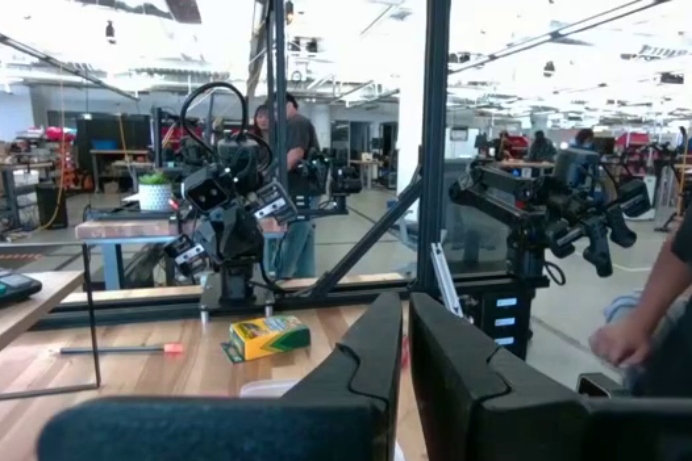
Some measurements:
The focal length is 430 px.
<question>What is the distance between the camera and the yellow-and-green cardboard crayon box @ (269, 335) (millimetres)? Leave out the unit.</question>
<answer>595</answer>
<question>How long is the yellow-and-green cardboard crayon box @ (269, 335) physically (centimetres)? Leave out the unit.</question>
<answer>10.9</answer>
